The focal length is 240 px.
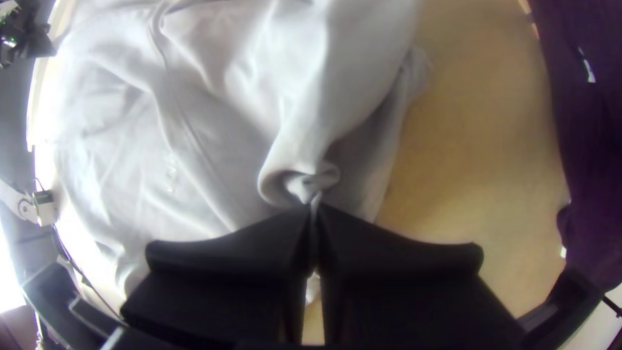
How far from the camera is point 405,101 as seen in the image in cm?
13.8

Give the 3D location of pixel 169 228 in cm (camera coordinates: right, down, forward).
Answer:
(-12.6, 5.1, 18.2)

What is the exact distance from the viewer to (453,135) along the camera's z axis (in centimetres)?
13.7

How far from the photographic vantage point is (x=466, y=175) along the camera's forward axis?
0.455 ft

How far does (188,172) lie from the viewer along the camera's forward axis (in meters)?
0.159

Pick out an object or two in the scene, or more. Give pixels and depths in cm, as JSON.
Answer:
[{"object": "t-shirt", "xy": [226, 100], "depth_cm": 14.6}]

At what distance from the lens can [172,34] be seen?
0.143 metres

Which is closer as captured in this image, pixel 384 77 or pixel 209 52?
pixel 384 77

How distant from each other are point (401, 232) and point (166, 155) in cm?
18.7

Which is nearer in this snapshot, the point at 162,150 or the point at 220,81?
the point at 220,81

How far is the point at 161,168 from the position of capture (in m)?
0.170

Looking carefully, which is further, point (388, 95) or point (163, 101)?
point (163, 101)

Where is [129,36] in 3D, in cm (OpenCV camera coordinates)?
(-18.4, -13.0, 15.3)

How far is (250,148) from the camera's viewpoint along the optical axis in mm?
147

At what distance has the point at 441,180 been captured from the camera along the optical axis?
14.3cm

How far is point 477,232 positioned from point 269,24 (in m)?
0.209

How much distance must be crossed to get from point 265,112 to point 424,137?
0.337ft

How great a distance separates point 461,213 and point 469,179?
25 mm
